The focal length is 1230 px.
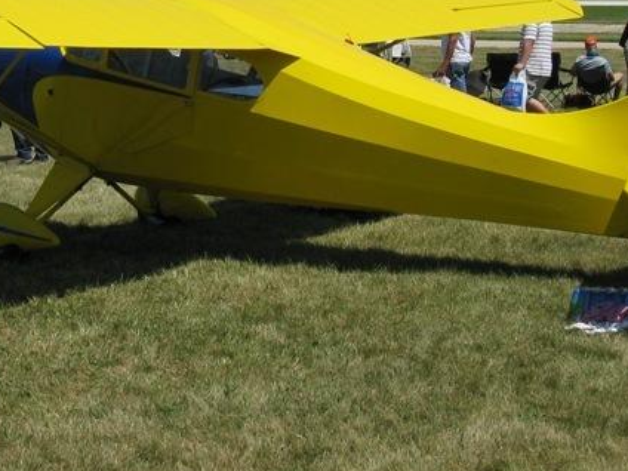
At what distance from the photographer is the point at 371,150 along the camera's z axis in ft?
22.9

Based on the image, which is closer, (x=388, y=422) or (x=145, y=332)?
(x=388, y=422)

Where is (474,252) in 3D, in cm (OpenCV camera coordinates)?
(101, 10, 808)

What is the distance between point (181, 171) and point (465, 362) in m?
2.63

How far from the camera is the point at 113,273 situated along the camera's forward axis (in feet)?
24.6

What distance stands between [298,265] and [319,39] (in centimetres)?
143

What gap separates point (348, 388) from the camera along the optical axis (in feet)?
17.9

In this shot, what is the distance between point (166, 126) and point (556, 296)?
8.35 feet

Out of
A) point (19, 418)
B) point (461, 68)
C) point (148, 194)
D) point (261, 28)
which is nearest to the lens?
point (19, 418)

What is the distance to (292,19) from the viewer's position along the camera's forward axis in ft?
26.8

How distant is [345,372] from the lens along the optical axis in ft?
18.6

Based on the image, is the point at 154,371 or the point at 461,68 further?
the point at 461,68

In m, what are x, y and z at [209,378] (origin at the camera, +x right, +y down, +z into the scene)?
(-0.47, 0.64, 5.57)

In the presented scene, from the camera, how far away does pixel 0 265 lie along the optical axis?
301 inches

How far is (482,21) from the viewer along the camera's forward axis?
10.3m

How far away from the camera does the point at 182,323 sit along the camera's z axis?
6.38 m

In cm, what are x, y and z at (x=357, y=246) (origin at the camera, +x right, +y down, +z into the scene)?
(29, 7, 835)

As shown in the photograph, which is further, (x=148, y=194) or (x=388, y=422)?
(x=148, y=194)

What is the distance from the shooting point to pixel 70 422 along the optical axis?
4.97m

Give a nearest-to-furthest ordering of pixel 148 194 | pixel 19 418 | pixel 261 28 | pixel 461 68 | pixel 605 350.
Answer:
pixel 19 418 < pixel 605 350 < pixel 261 28 < pixel 148 194 < pixel 461 68

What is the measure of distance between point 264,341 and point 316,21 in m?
3.48

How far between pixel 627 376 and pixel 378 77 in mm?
2356

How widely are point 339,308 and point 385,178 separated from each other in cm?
81
